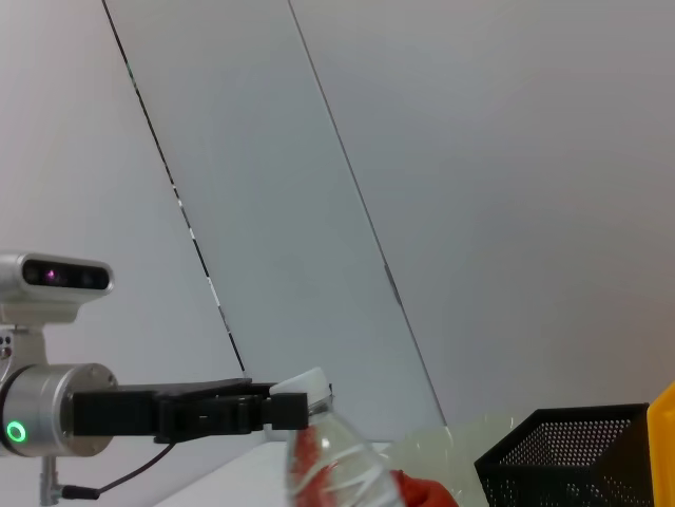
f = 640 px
**Question:** How far into the scene is the point at x=584, y=434, counting from the camera? Use metres. Digits only.
**Answer:** 0.374

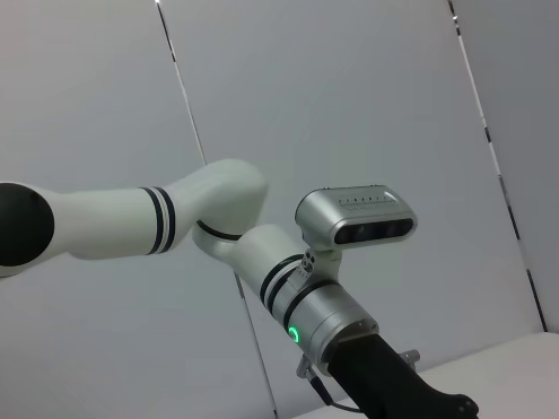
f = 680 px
**Question:** How far into the scene is the point at x=415, y=269, counting from the camera? Use metres. Digits only.
**Answer:** 0.961

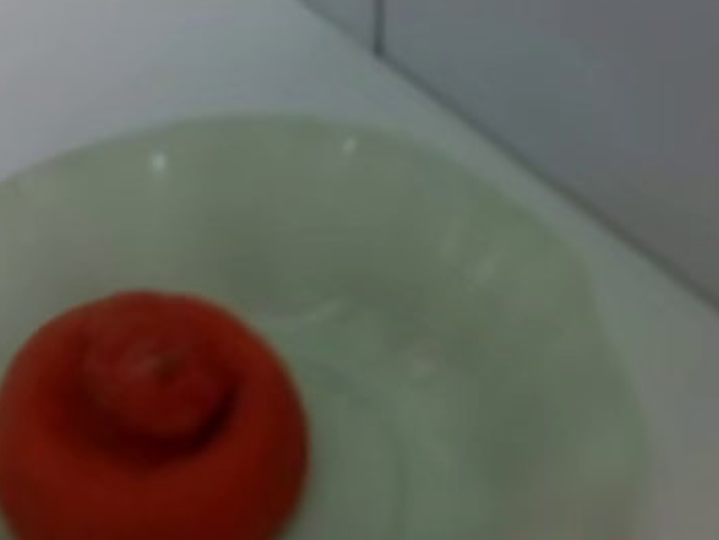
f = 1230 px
**Question:** How far into the scene is the point at x=88, y=437, counting from the camera? Use metres. Digits only.
**Answer:** 0.333

